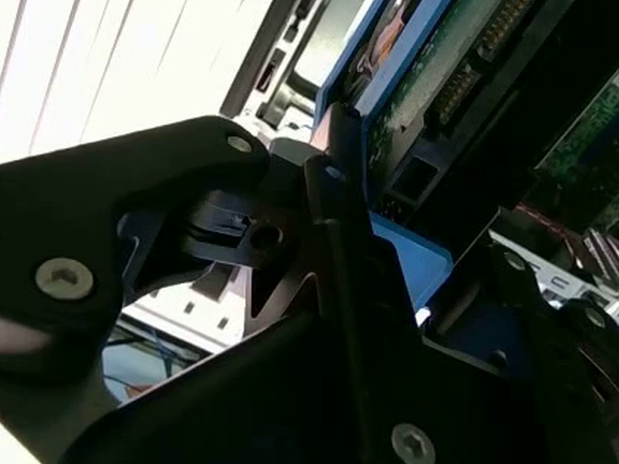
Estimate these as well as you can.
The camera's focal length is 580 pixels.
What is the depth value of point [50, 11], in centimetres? Around 48 centimetres
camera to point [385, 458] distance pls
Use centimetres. Around 7 centimetres
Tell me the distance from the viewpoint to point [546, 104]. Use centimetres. Around 12 centimetres
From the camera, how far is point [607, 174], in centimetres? Around 43 centimetres
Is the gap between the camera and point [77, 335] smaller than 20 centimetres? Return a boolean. True
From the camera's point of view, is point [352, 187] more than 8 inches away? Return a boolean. False
